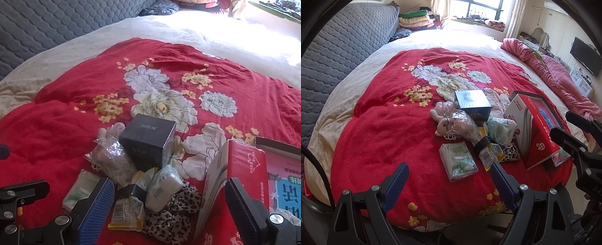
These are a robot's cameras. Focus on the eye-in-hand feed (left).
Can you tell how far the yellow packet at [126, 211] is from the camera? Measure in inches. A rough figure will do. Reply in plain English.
Roughly 9 inches.
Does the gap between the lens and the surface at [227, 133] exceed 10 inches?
yes
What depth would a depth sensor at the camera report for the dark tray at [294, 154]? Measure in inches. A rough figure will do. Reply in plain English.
13 inches from the camera.
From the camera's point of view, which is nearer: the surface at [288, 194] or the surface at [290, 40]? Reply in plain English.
Going with the surface at [288, 194].
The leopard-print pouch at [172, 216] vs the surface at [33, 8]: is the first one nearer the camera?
yes
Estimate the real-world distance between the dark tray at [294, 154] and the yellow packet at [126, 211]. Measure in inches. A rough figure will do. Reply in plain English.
About 14 inches.
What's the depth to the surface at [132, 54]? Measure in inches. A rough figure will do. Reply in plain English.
The depth is 25 inches.
